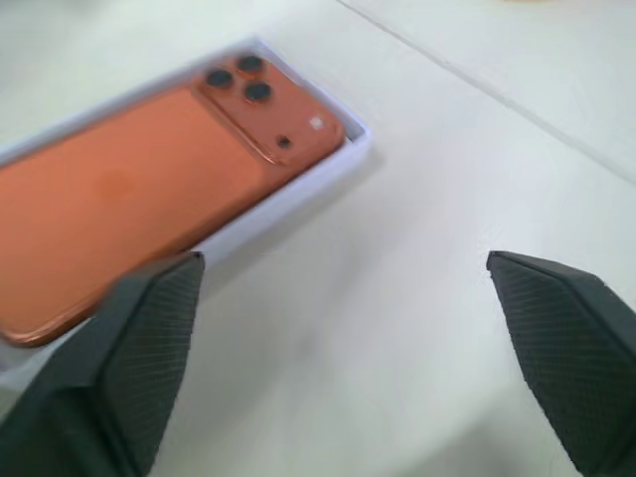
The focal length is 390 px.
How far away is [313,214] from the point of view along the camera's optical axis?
0.189m

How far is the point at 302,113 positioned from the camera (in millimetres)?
195

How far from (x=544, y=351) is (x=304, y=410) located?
9.0 cm

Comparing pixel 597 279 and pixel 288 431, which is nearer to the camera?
pixel 597 279

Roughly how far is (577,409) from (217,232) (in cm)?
13.6

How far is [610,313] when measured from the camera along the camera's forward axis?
0.213ft

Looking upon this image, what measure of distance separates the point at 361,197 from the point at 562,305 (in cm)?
13.1

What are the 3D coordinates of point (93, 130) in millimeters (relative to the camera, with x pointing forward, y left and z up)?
(180, 102, 50)

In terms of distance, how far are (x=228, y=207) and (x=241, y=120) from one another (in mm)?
50

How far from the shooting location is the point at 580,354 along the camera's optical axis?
67mm

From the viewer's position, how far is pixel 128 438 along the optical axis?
61 millimetres

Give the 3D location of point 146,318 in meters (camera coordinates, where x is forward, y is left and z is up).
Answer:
(0.067, 0.029, -0.014)

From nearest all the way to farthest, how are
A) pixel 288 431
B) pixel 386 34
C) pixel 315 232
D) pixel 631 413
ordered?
1. pixel 631 413
2. pixel 288 431
3. pixel 315 232
4. pixel 386 34

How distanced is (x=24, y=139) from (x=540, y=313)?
22.9cm

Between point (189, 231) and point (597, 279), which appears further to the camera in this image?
point (189, 231)

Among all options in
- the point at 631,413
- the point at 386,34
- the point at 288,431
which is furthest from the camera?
the point at 386,34

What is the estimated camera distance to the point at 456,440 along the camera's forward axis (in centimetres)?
13.2

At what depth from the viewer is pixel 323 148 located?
191 mm

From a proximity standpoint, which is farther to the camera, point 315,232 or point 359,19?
point 359,19

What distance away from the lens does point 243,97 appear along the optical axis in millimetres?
196

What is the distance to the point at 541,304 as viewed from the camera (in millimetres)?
79

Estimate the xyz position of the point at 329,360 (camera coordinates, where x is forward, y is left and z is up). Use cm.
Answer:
(15.3, -0.6, -4.8)

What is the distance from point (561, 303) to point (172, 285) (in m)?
0.075
